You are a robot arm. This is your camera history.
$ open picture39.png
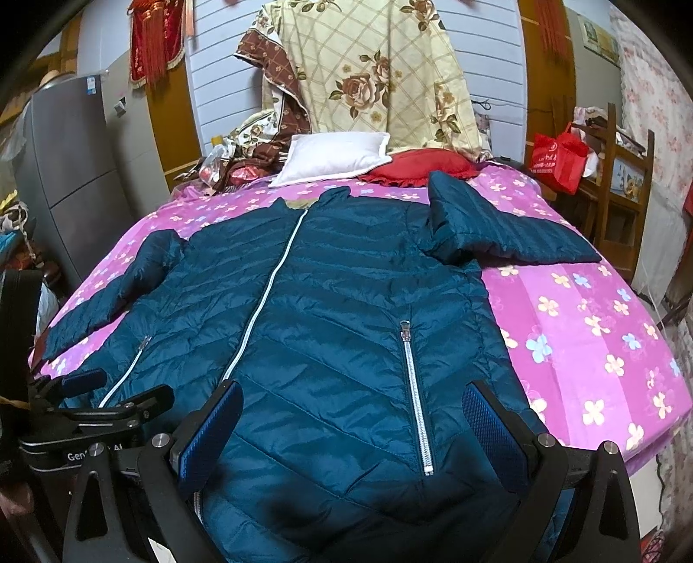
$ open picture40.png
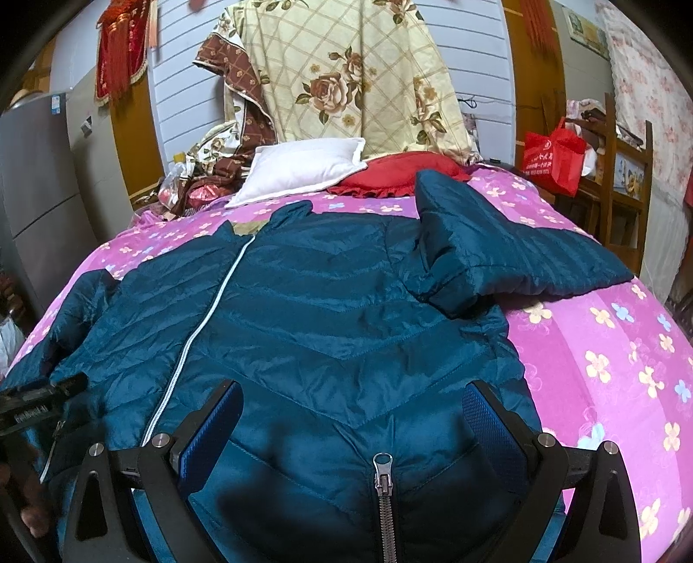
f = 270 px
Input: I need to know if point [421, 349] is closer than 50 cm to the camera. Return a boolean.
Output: true
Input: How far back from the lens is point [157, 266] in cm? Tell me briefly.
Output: Its depth is about 37.1 cm.
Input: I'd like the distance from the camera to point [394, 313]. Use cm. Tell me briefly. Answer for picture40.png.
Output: I'd estimate 24.0 cm.
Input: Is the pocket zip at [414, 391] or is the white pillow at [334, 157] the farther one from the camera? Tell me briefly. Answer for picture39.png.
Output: The white pillow lies farther out.
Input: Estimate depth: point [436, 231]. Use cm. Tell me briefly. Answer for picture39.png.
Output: The depth is 37.2 cm.
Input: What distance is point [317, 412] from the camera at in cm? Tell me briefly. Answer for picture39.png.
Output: The depth is 20.3 cm.
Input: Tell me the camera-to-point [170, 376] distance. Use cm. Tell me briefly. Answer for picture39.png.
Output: Roughly 23.7 cm.
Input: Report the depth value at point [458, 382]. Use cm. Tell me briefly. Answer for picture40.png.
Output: 16.2 cm from the camera.
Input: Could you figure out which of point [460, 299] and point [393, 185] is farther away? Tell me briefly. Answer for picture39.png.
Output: point [393, 185]
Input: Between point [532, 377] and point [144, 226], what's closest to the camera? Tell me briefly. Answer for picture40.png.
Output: The nearer one is point [532, 377].
